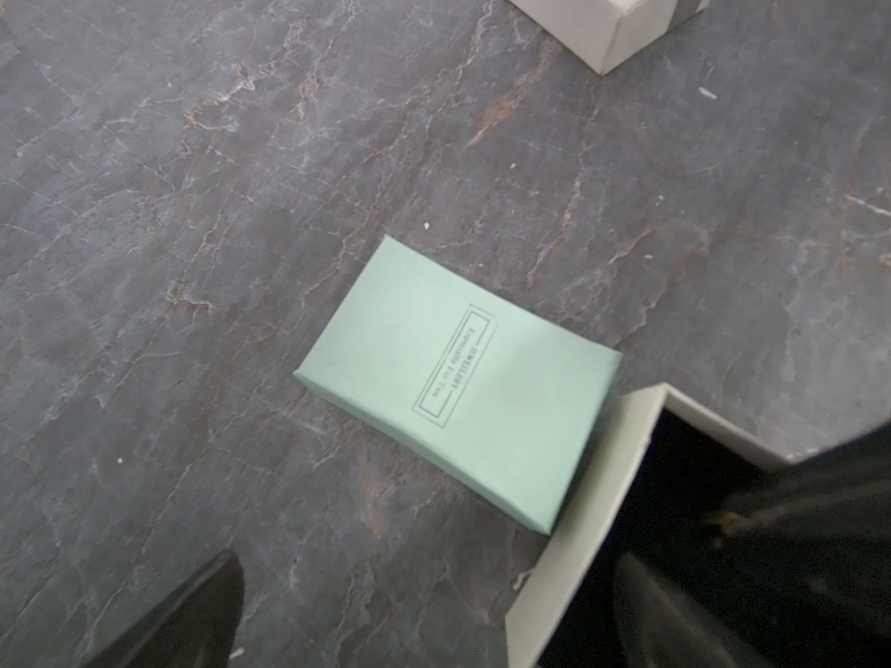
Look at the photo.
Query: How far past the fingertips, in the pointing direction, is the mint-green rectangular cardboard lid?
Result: 2.8 centimetres
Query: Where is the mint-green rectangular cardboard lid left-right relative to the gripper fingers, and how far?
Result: right 1.5 centimetres
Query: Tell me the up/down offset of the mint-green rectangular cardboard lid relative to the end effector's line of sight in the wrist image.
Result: up 3.0 centimetres
